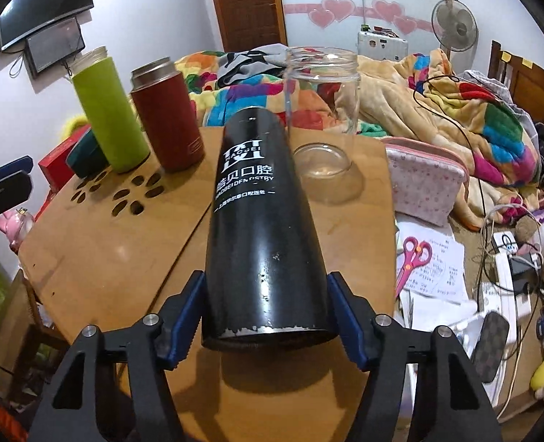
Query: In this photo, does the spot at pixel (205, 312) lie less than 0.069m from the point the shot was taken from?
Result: No
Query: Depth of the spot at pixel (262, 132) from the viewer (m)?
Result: Maybe 0.155m.
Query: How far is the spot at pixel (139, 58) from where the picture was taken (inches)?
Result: Estimated at 48.3in.
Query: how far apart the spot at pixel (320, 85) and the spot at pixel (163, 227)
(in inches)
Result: It comes to 7.1in.
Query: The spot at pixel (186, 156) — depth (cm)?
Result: Close to 23.2cm.
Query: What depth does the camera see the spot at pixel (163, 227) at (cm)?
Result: 18.6cm from the camera.
